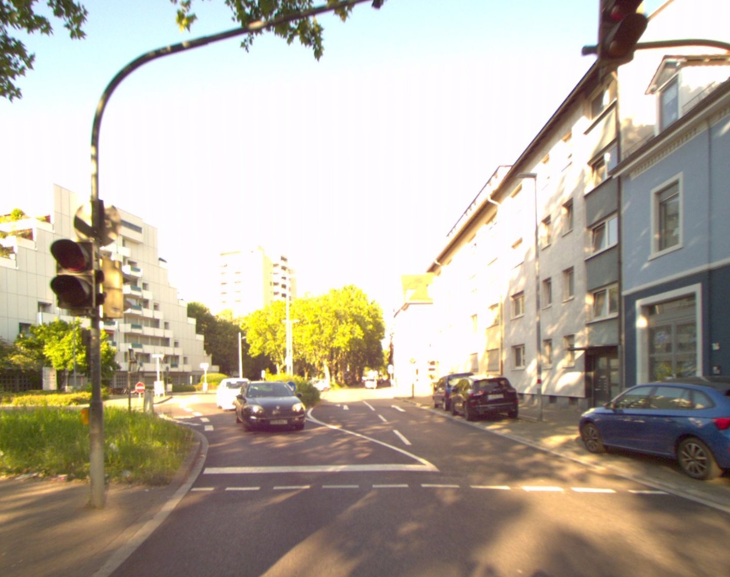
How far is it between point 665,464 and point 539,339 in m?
15.9

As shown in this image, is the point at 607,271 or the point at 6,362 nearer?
the point at 607,271

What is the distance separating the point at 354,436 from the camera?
12.6 meters

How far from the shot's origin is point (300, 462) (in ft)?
28.7

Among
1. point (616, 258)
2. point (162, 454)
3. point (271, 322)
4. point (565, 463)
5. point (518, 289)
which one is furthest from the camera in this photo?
point (271, 322)

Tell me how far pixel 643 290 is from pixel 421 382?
48.7 metres

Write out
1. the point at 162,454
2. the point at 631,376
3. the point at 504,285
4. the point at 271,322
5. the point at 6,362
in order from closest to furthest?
the point at 162,454 → the point at 631,376 → the point at 504,285 → the point at 6,362 → the point at 271,322

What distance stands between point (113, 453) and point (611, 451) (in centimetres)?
937

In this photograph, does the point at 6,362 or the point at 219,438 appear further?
the point at 6,362

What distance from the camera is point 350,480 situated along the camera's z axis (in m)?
7.23

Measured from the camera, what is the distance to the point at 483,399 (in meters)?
16.5

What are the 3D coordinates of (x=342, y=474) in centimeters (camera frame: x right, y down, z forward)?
(-38, 324, 774)

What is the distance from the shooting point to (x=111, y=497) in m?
6.06

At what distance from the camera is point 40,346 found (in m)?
49.5

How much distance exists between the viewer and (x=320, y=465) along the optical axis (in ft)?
27.7

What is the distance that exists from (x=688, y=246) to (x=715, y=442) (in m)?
8.73

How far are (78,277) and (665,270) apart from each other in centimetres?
1527

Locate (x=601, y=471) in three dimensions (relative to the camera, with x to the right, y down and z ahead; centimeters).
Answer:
(435, 339, 854)

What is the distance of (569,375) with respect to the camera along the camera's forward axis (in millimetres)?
19842

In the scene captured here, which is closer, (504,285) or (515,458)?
(515,458)

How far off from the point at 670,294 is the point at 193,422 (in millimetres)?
15885

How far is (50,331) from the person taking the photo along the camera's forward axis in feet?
157

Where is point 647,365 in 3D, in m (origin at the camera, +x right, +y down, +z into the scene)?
(8.80, 2.52, 15.33)
